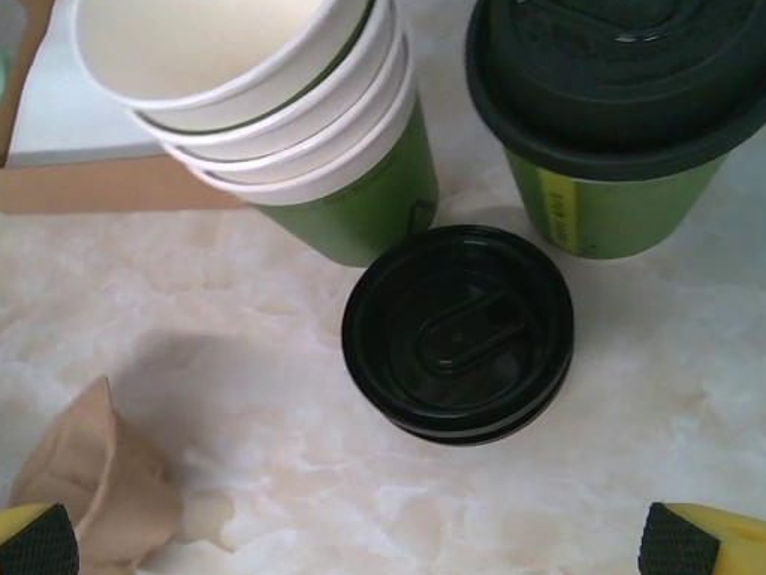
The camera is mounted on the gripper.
If the brown pulp cup carrier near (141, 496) had to be moved to sit on the centre marker, should it go right or left?
right

Suppose the robot spins its wrist half a turn around the camera's viewing axis. Would the round black lid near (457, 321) then appear left or right of the brown pulp cup carrier?
left

Measuring the gap starting at the round black lid and ending at the gripper, which direction would the ruler point, from the camera's view, left or right?
left

